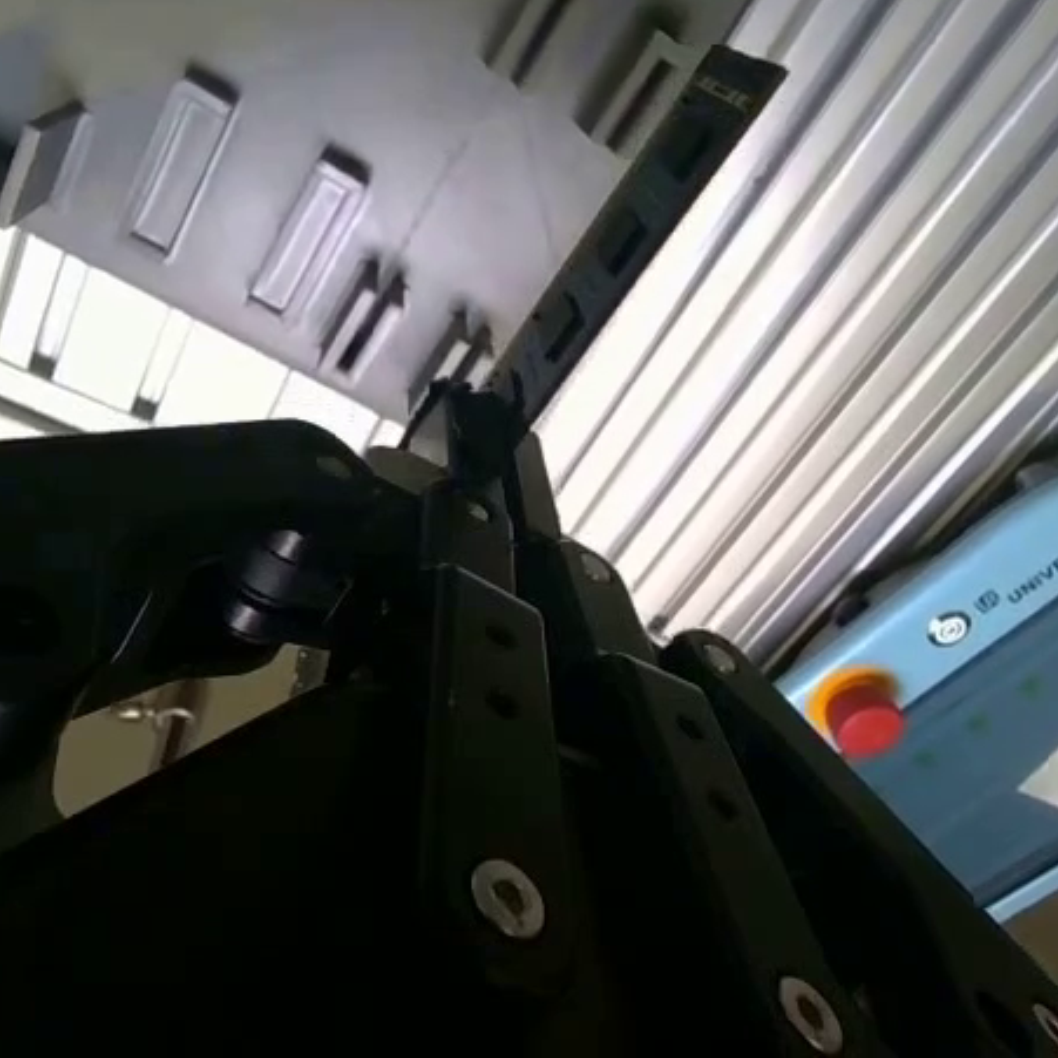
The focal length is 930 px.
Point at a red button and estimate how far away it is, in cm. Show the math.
Pixel: (862, 716)
Edge pixels: (848, 688), (879, 751)
Size in pixels = sqrt((879 - 848)^2 + (751 - 688)^2) = 70 px
Real size: about 2.9 cm
Distance from the camera = focal length * real size / size in pixels = 930 * 2.9 / 70 = 38.5 cm
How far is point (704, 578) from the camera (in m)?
0.404
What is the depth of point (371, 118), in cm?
29.5
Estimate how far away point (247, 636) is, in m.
0.104
